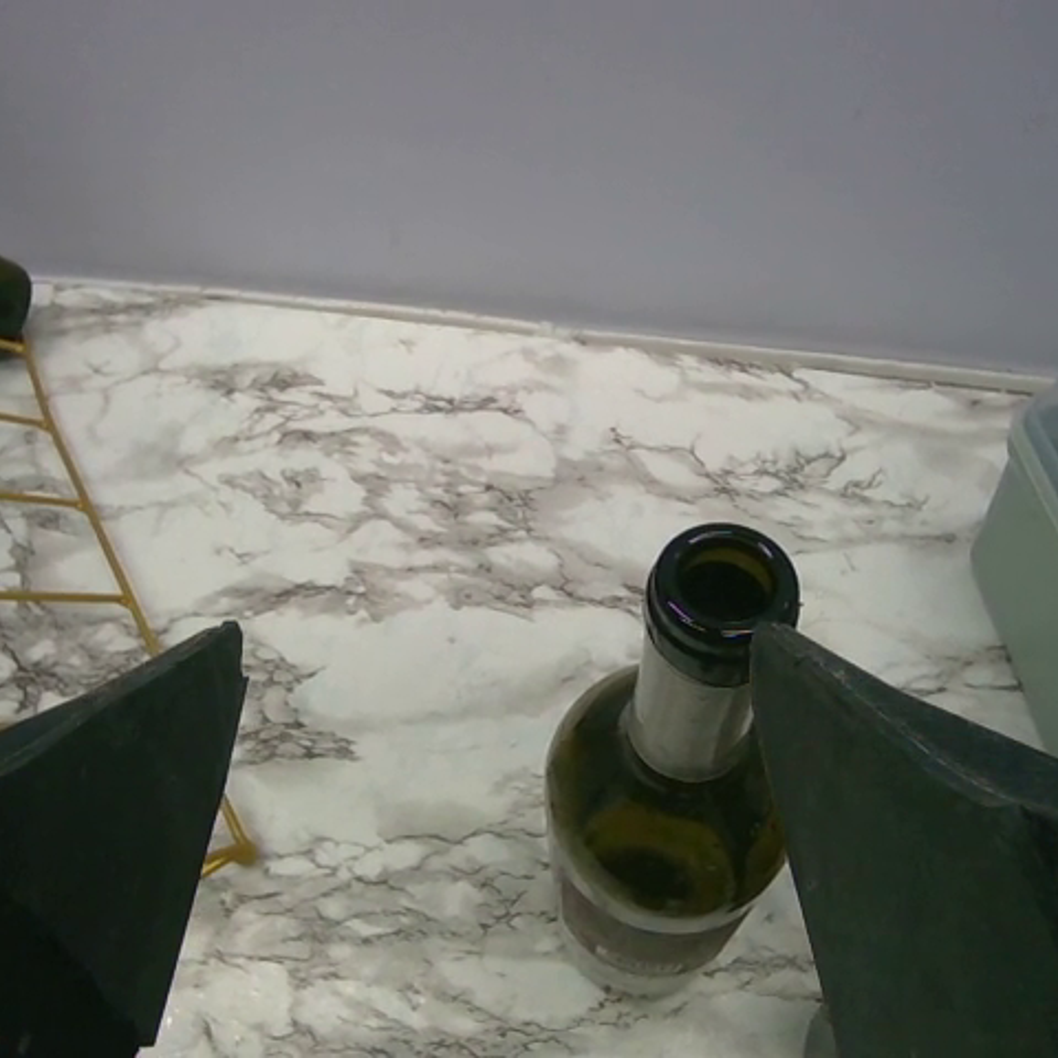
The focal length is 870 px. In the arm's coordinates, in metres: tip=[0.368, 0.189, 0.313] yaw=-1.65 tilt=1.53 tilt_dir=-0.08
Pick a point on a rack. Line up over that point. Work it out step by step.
Rack: at (243, 849)
Where the gripper would land: (552, 986)
Offset right in the picture ≈ -0.149 m
Offset up in the picture ≈ 0.061 m
Picture right, in the arm's axes = (cos(yaw), sin(yaw)) = (cos(-1.65), sin(-1.65)) = (-0.079, -0.997)
Picture up, in the arm's axes = (-sin(yaw), cos(yaw)) = (0.997, -0.079)
Move = offset right × picture right + offset up × picture up = -0.149 × (-0.079, -0.997) + 0.061 × (0.997, -0.079) = (0.073, 0.144) m
New position = tip + move = (0.368, 0.189) + (0.073, 0.144) = (0.441, 0.333) m
Length of the move = √(0.073² + 0.144²) = 0.161 m
Lined up to begin with (within 0.02 m)? 0.161 ≥ 0.02, so no
